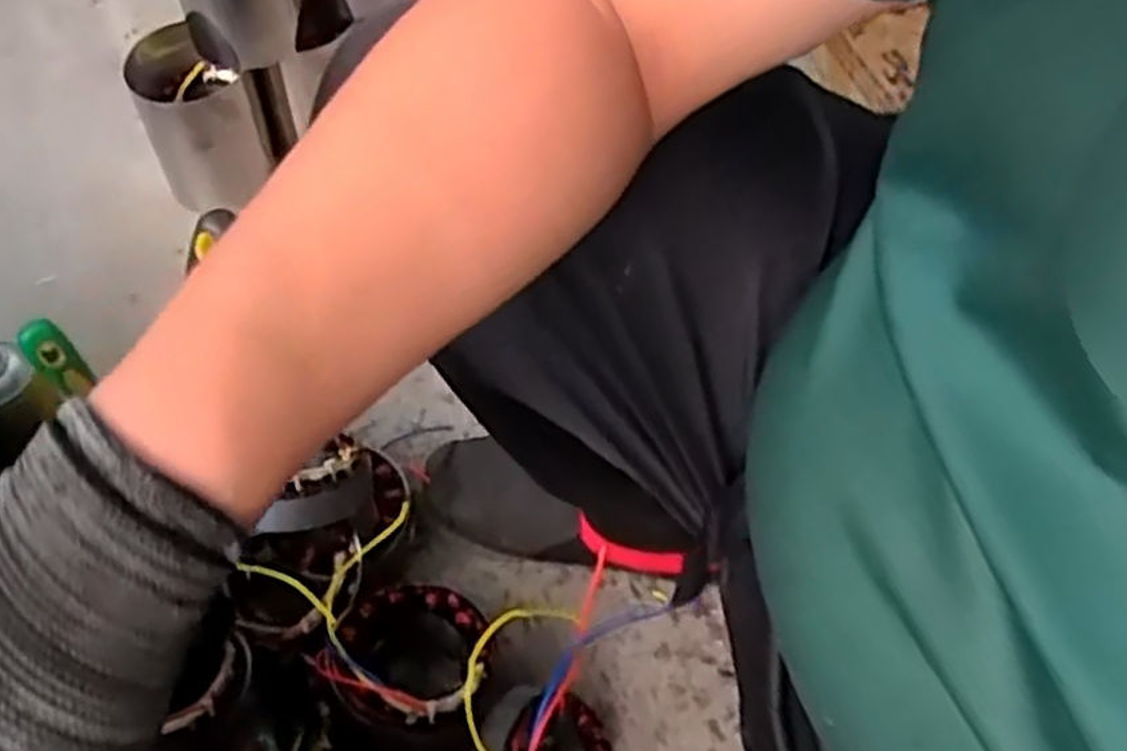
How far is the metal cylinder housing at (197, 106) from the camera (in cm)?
106.0
